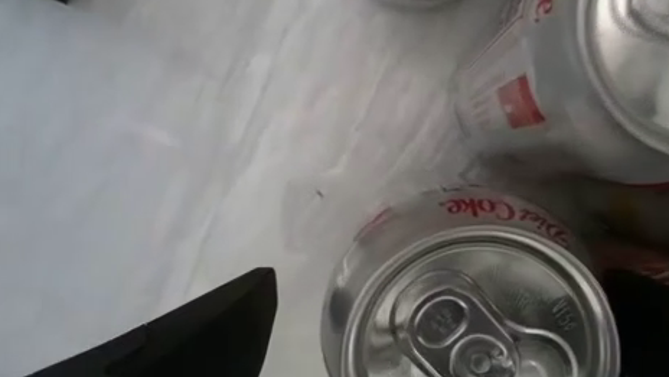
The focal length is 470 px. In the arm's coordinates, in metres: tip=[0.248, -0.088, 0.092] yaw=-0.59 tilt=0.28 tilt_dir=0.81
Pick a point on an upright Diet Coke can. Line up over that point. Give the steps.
Upright Diet Coke can: pixel (473, 343)
Going straight down, the gripper lands at: (435, 287)
Error right in the picture ≈ 0.004 m
Error up in the picture ≈ -0.004 m
Picture right, in the arm's axes = (cos(yaw), sin(yaw)) = (cos(-0.59), sin(-0.59)) = (0.831, -0.556)
Picture up, in the arm's axes = (-sin(yaw), cos(yaw)) = (0.556, 0.831)
Move = error right × picture right + error up × picture up = 0.004 × (0.831, -0.556) + (-0.004) × (0.556, 0.831) = (0.001, -0.006) m
Target = tip + move = (0.248, -0.088) + (0.001, -0.006) = (0.249, -0.094) m
Distance to move = √(0.001² + (-0.006)²) = 0.006 m
Lined up to begin with (within 0.02 m)? 0.006 < 0.02, so yes
